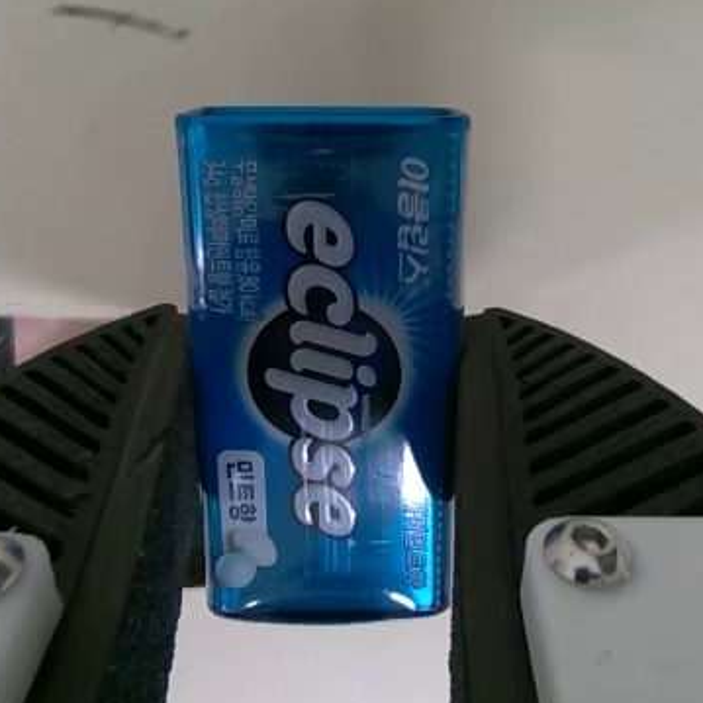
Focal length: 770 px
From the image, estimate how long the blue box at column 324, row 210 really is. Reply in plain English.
Estimated 3.0 inches.
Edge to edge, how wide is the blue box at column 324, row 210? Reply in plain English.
1.5 inches, roughly.
